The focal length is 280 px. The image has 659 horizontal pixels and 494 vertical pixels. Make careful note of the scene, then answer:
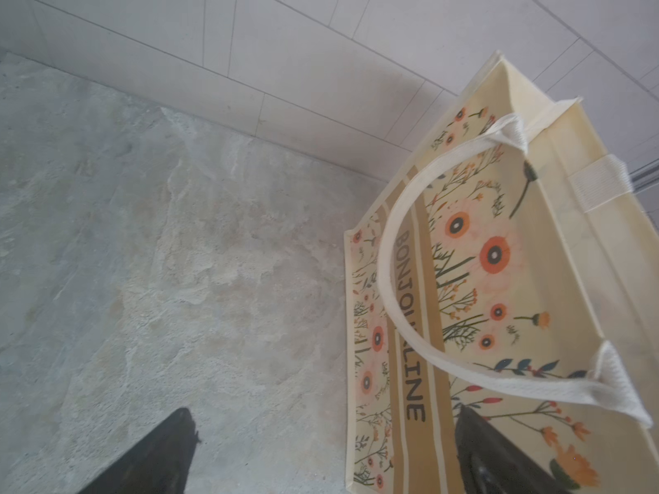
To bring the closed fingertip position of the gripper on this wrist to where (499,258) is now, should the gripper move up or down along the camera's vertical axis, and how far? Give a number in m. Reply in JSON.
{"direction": "up", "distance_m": 0.045}

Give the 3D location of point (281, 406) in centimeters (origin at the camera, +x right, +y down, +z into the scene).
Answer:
(-6.1, 19.1, 34.5)

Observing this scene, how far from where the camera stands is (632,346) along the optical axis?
0.742 feet

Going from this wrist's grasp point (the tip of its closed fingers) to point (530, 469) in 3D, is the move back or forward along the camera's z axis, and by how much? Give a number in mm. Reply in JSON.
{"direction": "back", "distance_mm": 28}

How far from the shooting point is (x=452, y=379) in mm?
236

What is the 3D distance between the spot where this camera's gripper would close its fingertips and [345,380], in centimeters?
32.5

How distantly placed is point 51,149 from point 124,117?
10.1cm

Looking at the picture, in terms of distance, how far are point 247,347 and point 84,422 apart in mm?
170

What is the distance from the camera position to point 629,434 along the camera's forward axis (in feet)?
0.457

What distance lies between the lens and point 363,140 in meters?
0.539

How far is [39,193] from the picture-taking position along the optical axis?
333 millimetres

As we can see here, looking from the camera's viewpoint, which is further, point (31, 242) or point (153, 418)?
point (31, 242)

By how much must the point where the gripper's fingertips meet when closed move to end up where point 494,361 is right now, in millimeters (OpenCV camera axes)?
(122, 24, 107)

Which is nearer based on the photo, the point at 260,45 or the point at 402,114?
the point at 260,45

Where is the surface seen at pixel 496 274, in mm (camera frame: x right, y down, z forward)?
(129, 21, 214)

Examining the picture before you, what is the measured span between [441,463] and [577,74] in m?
0.558

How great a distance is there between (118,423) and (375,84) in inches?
21.11

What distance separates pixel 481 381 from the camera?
0.626 feet

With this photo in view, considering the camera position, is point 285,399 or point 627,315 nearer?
point 627,315

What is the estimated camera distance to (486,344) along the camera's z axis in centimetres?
20.9

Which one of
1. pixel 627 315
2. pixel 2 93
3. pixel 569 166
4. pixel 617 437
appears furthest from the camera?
pixel 2 93

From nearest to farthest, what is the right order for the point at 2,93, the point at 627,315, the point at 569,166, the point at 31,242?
the point at 627,315
the point at 569,166
the point at 31,242
the point at 2,93

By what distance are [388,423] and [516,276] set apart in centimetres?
21.0

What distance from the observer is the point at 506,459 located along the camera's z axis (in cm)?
6.7

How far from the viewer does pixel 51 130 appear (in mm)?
368

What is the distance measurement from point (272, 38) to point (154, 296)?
14.21 inches

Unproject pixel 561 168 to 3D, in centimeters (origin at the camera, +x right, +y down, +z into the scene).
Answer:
(23.8, -7.5, 28.8)
